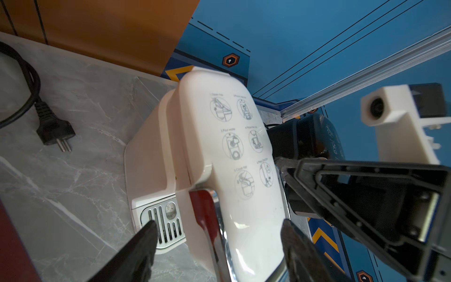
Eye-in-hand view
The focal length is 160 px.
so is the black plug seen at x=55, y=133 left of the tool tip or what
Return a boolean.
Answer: true
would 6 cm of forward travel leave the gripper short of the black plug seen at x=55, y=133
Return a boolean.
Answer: true
